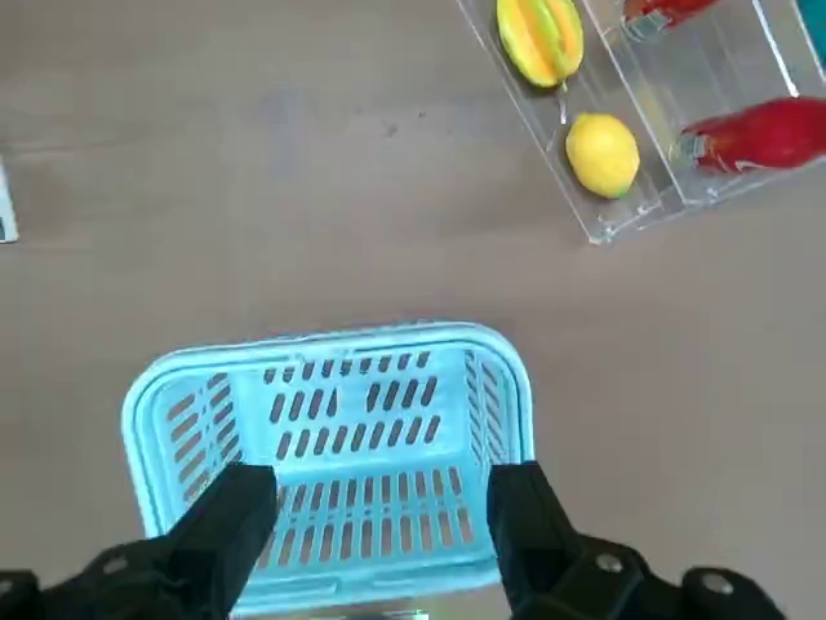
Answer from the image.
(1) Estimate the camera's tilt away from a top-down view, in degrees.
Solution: Approximately 11 degrees
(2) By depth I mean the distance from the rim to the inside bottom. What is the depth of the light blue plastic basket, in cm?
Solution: Approximately 18 centimetres
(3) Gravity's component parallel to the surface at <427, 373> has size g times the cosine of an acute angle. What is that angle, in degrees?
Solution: Approximately 89 degrees
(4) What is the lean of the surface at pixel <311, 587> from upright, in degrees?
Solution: Approximately 19 degrees
